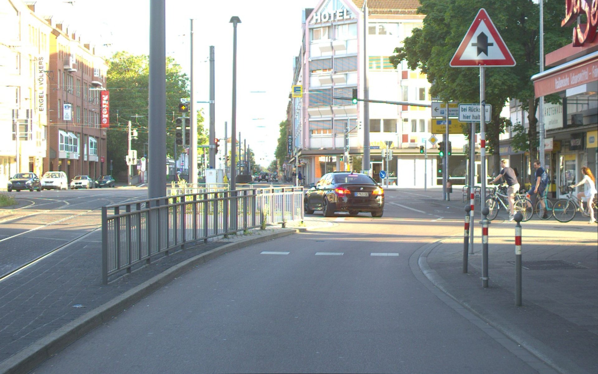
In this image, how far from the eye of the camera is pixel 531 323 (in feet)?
34.9

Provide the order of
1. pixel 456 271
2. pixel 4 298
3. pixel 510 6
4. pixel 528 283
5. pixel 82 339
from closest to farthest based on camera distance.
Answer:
pixel 82 339 < pixel 4 298 < pixel 528 283 < pixel 456 271 < pixel 510 6

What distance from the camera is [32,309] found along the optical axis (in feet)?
35.8

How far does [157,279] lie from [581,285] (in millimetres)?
5545

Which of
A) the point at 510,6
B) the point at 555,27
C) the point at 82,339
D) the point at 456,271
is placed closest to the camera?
the point at 82,339

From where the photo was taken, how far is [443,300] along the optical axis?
13.0m

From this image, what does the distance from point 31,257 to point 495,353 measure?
34.2 ft

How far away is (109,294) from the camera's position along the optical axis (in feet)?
40.3

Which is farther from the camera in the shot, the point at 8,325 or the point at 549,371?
the point at 8,325

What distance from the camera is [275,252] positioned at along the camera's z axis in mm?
19838

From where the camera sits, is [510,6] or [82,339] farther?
[510,6]

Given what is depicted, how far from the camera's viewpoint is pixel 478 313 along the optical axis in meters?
11.7

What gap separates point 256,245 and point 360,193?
12.4m

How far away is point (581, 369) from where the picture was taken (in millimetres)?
8307

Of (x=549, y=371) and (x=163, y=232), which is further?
(x=163, y=232)

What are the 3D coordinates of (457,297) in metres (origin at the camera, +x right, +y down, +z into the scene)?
(1.99, 1.41, 13.24)

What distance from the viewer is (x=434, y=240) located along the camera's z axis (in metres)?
23.2

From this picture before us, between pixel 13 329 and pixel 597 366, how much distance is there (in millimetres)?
5010

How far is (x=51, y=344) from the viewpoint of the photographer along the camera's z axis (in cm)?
865

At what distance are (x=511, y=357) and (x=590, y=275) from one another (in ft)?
21.8

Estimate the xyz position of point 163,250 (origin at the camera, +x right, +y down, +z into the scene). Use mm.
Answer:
(-2029, 1016, 16227)

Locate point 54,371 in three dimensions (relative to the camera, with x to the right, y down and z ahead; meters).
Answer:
(-1.84, 1.43, 8.12)

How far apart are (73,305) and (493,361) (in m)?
4.61
